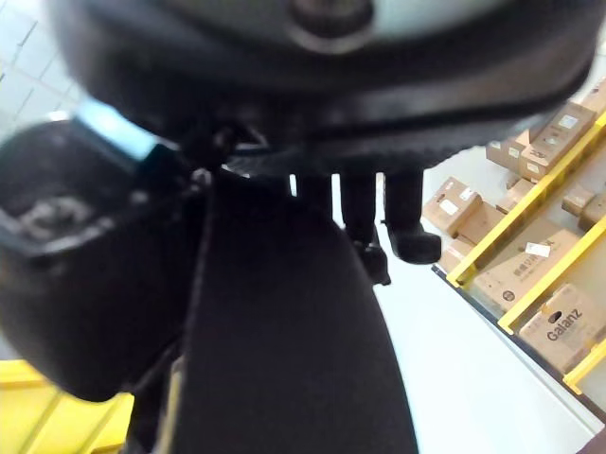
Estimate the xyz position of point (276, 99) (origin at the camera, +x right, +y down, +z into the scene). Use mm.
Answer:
(-6, -23, 50)

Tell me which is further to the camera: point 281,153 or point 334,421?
point 281,153

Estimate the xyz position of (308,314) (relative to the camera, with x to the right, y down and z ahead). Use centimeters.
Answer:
(0.0, 1.4, 5.0)

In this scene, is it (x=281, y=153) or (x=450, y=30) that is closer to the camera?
(x=450, y=30)

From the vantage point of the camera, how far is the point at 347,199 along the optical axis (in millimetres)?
120

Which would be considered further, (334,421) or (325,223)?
(325,223)

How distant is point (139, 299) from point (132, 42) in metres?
0.04

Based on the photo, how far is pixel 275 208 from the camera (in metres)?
0.06

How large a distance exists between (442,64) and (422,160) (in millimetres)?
28

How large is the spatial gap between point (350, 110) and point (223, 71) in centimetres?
2.2

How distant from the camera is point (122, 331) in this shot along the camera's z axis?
0.05 metres

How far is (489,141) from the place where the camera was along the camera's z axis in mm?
63

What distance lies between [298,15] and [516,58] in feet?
0.12

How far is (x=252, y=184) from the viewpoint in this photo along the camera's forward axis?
0.216 ft

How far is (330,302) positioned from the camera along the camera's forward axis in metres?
0.05

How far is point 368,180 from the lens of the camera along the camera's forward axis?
0.12 meters

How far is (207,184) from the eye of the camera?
60 mm

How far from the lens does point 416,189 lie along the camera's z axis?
125mm

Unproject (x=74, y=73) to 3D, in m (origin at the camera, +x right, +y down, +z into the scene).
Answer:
(-0.040, -0.027, 0.048)

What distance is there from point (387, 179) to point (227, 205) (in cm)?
8.3

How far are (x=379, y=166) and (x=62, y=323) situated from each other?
2.86 inches
